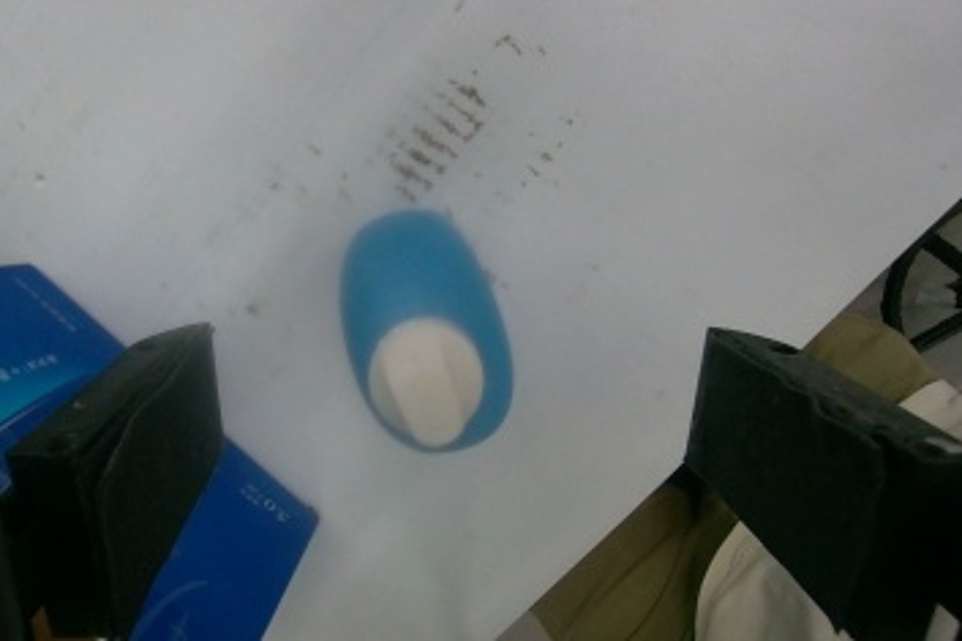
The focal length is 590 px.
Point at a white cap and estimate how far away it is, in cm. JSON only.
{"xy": [426, 375], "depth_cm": 16.1}
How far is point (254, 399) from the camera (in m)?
0.37
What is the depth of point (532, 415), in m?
0.36
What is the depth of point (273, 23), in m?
0.34
